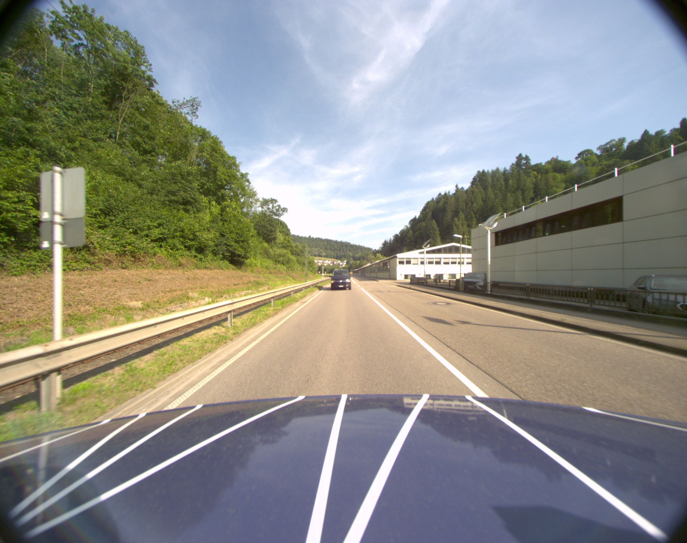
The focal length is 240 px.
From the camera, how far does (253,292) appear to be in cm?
2493

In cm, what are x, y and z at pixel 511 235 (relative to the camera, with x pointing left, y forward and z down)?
(-1615, 2340, -380)

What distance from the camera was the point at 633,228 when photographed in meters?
13.0

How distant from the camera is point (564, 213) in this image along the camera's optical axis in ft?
56.0

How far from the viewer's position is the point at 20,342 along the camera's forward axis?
7.22 metres

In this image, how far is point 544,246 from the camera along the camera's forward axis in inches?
741

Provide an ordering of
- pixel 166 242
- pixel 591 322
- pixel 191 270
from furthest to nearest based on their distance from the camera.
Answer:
pixel 191 270 > pixel 166 242 > pixel 591 322

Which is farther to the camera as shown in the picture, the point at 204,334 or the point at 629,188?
the point at 629,188

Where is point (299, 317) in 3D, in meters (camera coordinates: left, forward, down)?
(1.77, 9.43, 1.69)

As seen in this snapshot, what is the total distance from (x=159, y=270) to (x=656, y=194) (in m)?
30.5

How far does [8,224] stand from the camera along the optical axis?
9.90m

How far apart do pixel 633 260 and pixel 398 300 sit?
1266cm

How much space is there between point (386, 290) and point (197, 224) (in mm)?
19202

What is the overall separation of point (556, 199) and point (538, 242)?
11.1ft

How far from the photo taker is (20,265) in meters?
10.6

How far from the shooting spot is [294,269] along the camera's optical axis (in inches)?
2685

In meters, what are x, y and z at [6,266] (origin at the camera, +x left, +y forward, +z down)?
(14.02, 10.00, -0.33)

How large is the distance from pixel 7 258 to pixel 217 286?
1150 centimetres

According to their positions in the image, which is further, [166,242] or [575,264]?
[166,242]

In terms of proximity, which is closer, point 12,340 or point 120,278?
point 12,340

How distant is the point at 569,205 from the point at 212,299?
2609 centimetres

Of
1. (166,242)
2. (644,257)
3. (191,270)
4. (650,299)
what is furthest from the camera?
(191,270)

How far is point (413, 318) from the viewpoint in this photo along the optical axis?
851cm
